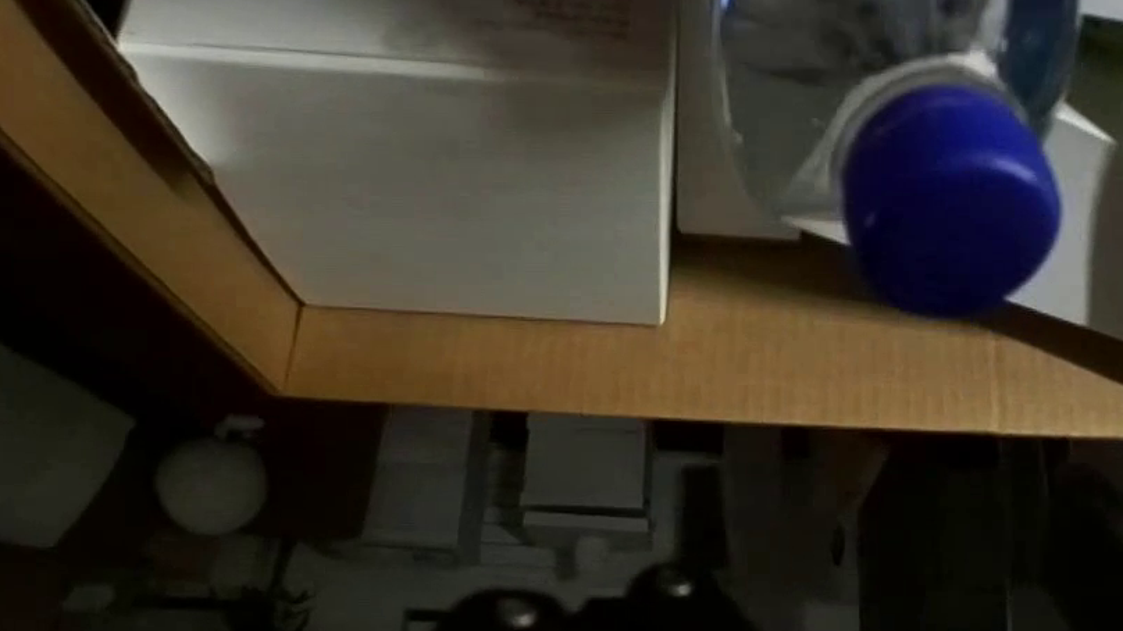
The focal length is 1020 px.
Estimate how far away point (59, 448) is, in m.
2.290
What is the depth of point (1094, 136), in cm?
30.0
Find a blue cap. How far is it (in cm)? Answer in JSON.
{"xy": [954, 202], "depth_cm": 14.0}
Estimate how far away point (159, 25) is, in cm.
25.8
